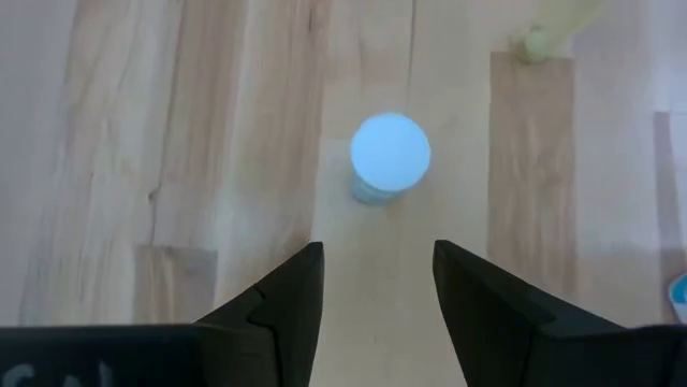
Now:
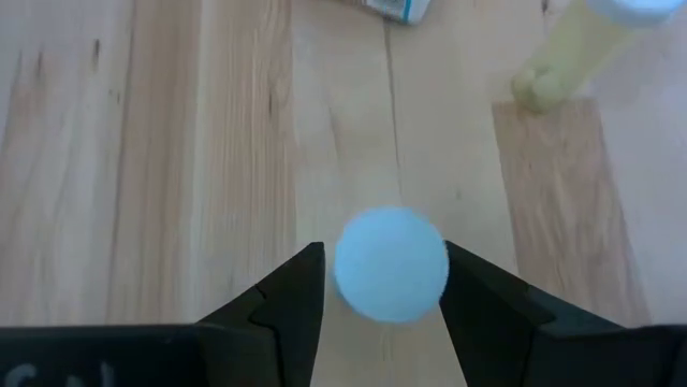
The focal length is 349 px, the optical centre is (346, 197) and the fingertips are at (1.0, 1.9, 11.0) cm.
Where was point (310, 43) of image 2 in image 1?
out of view
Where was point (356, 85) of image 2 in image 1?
[384, 18]
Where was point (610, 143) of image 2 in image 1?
[578, 98]
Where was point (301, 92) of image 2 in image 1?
[337, 16]
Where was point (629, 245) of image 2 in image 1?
[574, 184]
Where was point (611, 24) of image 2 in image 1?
out of view
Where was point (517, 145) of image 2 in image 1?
[506, 89]
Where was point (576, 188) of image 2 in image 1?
[545, 130]
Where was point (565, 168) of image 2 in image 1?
[539, 114]
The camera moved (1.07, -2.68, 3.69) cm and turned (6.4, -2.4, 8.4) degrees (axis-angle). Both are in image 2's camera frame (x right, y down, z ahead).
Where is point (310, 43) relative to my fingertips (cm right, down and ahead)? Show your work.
Match in image 1: out of view, so can't triangulate
Estimated depth ≈ 16.3 cm
Right of the camera = (x − centre x) × depth ÷ focal length = (310 − 346) × 16.3 ÷ 349 = -1.7 cm
Down from the camera = (y − centre y) × depth ÷ focal length = (43 − 197) × 16.3 ÷ 349 = -7.2 cm
From the fingertips = (right, down, depth) − fingertips = (-1.7, -7.2, 16.3) − (1.0, 1.9, 11.0) = (-2.7, -9.1, 5.3) cm
Would the fingertips close on that exact spot? no
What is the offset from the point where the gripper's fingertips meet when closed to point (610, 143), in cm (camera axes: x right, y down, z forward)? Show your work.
Match in image 1: (578, 98)
Lens distortion: small
Corrected for the turn = (578, 98) rotated by (-6.4, 2.4, -8.4) degrees = (578, 103)
Disparity in y = 103 − 143 = -40 px
Pixels from centre = 103 − 197 = -94 px
Depth = (focal length × move down − pixels from centre × move ahead) ÷ disparity = (349 × (-2.68) − (-94) × 3.69) ÷ (-40) = (-935.32 − (-346.86)) ÷ (-40) = -588.46 ÷ (-40) = 14.7 cm
Right of the camera ≈ 11.3 cm
Down from the camera ≈ -2.3 cm
From the fingertips = (right, down, depth) − fingertips = (11.3, -2.3, 14.7) − (1.0, 1.9, 11.0) = (10.3, -4.2, 3.7) cm
Would the fingertips close on that exact spot? no
